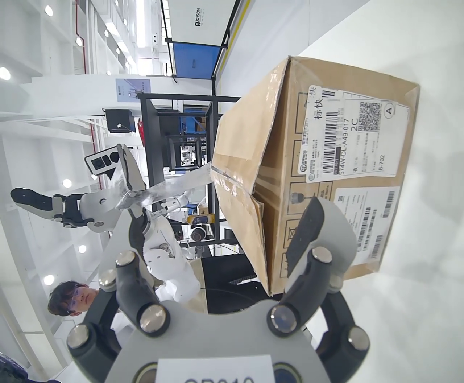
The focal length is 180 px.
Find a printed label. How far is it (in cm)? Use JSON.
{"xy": [353, 135], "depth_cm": 16.1}
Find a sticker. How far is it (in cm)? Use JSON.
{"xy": [368, 209], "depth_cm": 19.2}
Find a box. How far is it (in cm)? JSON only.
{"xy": [311, 131], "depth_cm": 15.1}
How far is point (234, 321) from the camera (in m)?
0.059
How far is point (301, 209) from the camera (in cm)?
17.2
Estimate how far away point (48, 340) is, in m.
2.553
